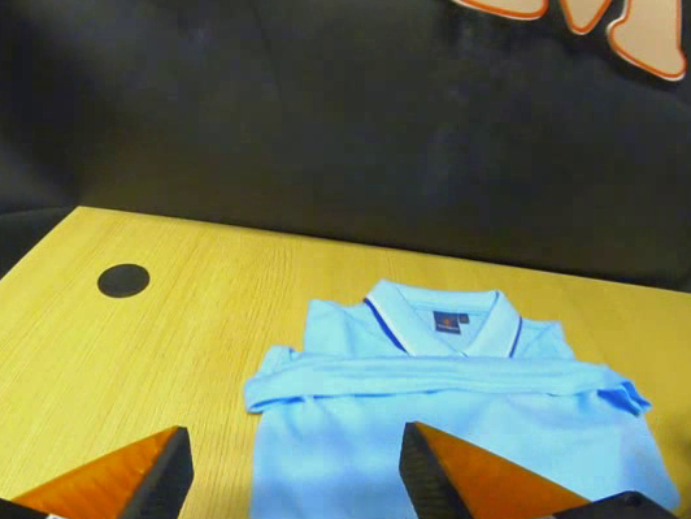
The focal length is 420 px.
<question>which is deeper the surface at <425, 420> or the surface at <226, 184>
Use a full sentence.</question>
<answer>Comparing how far the surface at <425, 420> and the surface at <226, 184> are from the camera, the farther is the surface at <226, 184>.</answer>
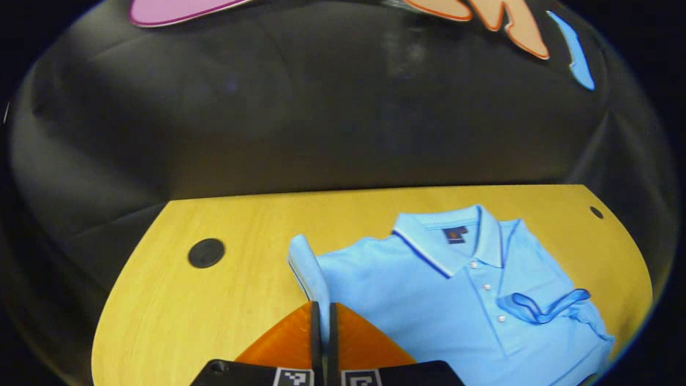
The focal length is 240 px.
<question>which is deeper the surface at <144, 294> or the surface at <485, 191>
Use a full sentence.</question>
<answer>Comparing how far the surface at <144, 294> and the surface at <485, 191> are from the camera, the farther is the surface at <485, 191>.</answer>
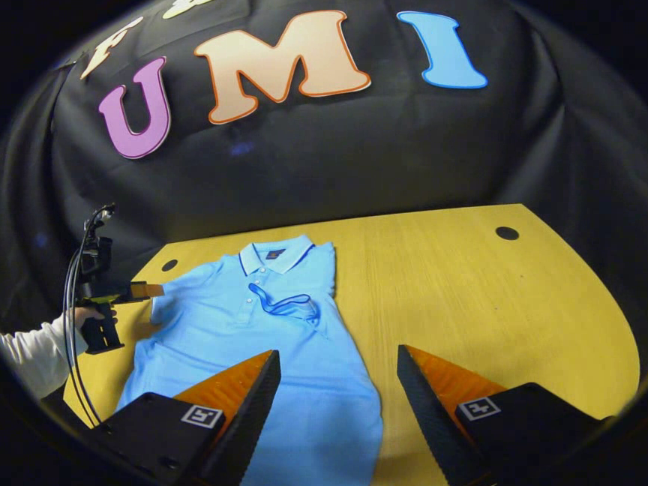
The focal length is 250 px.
<question>which is deeper the surface at <430, 174> or the surface at <328, 259>
Use a full sentence.</question>
<answer>Comparing how far the surface at <430, 174> and the surface at <328, 259> are from the camera, the farther is the surface at <430, 174>.</answer>
